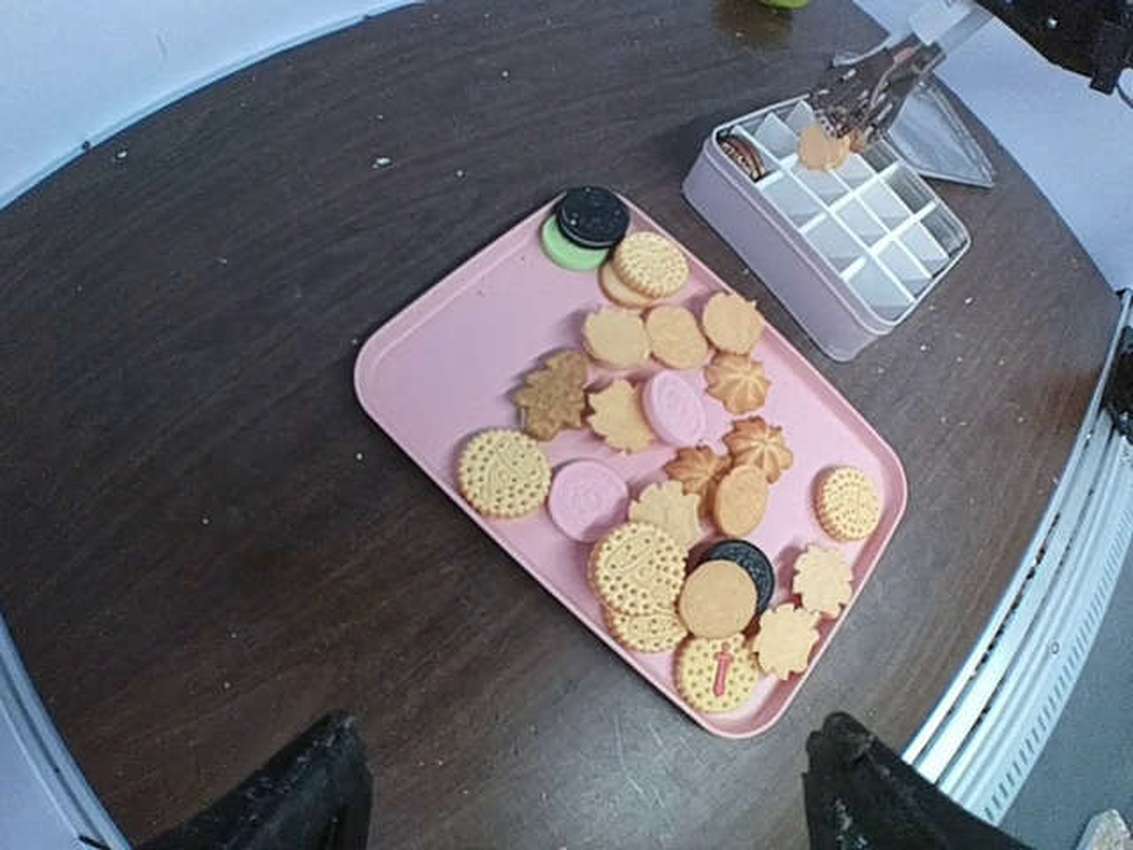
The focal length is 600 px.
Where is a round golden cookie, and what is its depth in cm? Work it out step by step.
Location: (505, 468)
Edge pixels: (459, 474), (549, 474)
Size in the image = 549 - 459 = 90 px
Physical size ≈ 4.6 cm
Distance = focal length * physical size / size in the image = 600 * 4.6 / 90 = 30.7 cm
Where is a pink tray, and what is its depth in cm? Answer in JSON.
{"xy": [438, 376], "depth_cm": 32.2}
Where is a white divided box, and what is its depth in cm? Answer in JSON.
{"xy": [852, 243], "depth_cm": 36.4}
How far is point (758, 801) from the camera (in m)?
0.29
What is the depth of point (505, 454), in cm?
30.6
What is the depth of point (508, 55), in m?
0.42
